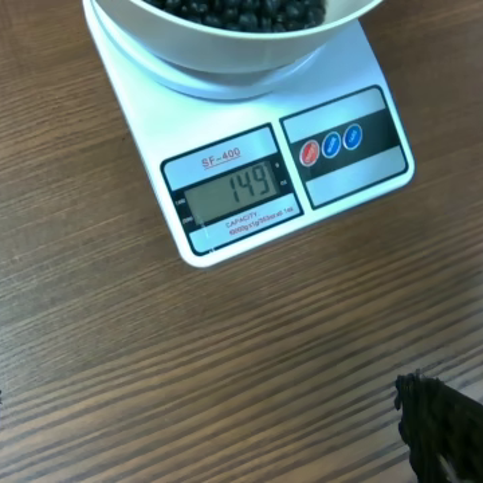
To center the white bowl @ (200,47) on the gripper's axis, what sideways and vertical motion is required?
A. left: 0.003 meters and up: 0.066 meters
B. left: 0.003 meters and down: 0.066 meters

A.

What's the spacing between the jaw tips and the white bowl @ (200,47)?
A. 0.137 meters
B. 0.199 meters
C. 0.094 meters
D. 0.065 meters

A.

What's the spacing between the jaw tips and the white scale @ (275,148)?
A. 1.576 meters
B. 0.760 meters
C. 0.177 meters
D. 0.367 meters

C.

